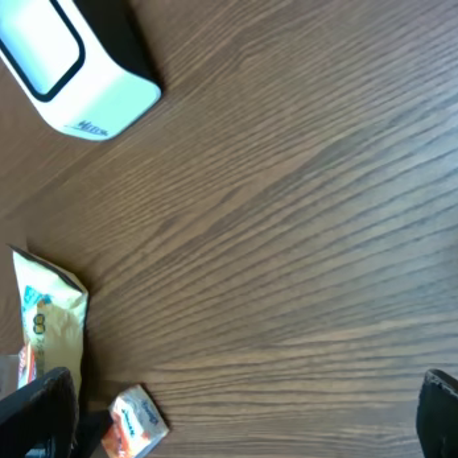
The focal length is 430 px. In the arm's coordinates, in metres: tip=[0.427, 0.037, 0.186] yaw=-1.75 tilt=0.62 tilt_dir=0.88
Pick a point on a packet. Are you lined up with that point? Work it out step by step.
Packet: pixel (137, 429)
Where the gripper would land if lowered straight down: (415, 256)
Offset right in the image ~ -0.219 m
Offset up in the image ~ -0.177 m
Image right, in the arm's axes = (cos(yaw), sin(yaw)) = (cos(-1.75), sin(-1.75)) = (-0.178, -0.984)
Image up, in the arm's axes = (-sin(yaw), cos(yaw)) = (0.984, -0.178)
Move = offset right * image right + offset up * image up = -0.219 * (-0.178, -0.984) + (-0.177) * (0.984, -0.178) = (-0.135, 0.247) m
Target = tip + move = (0.427, 0.037) + (-0.135, 0.247) = (0.292, 0.284) m
Length of the move = sqrt((-0.135)**2 + 0.247**2) = 0.281 m
Lined up (within 0.02 m)? 0.281 >= 0.02, so no
